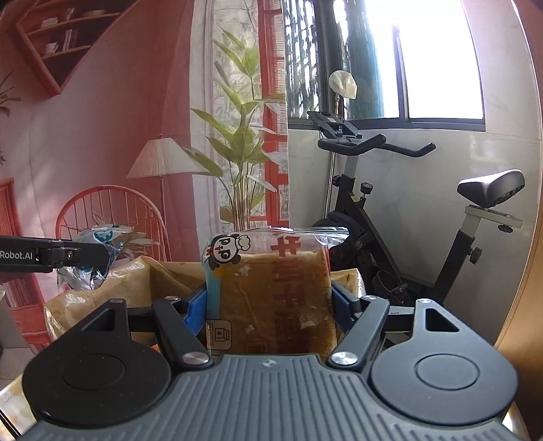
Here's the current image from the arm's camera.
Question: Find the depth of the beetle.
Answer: I can't find the beetle in this picture.

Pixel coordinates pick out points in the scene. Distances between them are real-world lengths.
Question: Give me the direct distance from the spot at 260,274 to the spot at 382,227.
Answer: approx. 124.6 cm

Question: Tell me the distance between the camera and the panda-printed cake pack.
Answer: approx. 11.6 cm

